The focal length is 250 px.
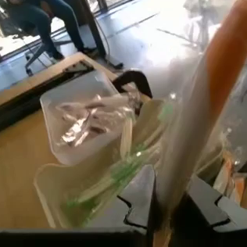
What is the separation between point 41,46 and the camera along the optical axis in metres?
3.053

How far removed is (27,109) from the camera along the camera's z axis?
56.8 cm

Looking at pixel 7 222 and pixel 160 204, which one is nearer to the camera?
pixel 160 204

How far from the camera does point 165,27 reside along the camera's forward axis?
9.125ft

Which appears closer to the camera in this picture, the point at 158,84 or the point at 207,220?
the point at 207,220

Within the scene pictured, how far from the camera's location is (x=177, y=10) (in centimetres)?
301.6

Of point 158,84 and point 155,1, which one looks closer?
point 158,84

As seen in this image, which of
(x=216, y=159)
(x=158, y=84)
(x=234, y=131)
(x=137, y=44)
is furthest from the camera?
(x=137, y=44)

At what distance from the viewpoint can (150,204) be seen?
7.0 centimetres

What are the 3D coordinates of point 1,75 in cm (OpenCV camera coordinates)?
(-139.1, -54.9, 301.5)

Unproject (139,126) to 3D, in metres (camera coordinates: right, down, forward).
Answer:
(0.022, 0.004, 0.332)

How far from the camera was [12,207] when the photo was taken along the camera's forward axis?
1.274ft

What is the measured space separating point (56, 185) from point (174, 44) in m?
2.368

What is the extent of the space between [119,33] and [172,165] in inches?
121.96

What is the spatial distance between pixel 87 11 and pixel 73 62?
1.971 meters

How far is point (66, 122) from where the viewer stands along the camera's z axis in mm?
402

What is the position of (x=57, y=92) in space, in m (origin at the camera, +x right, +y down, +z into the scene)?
(-0.120, -0.057, 0.480)

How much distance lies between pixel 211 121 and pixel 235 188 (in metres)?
0.175

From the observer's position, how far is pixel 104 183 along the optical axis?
11.99 inches

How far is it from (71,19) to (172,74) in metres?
1.188

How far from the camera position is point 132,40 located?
2.754m

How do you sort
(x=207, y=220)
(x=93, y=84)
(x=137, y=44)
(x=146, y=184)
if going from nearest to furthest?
(x=207, y=220), (x=146, y=184), (x=93, y=84), (x=137, y=44)

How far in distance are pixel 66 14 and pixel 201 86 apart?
2705mm
